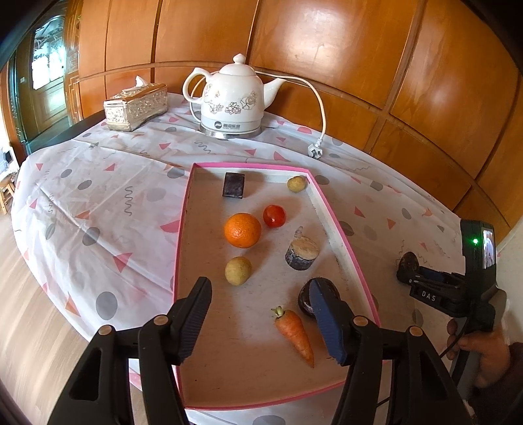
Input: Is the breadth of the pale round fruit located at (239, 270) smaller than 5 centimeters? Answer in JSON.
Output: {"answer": true}
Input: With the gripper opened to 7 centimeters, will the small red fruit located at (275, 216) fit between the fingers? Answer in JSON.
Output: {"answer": true}
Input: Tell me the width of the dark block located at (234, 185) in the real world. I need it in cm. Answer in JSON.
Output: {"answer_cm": 2.6}
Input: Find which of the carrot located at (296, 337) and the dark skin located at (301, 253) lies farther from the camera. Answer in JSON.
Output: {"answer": "dark skin"}
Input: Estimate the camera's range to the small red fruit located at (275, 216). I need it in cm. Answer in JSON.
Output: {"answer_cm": 24.3}
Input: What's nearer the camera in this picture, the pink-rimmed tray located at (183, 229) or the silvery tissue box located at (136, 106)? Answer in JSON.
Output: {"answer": "pink-rimmed tray"}
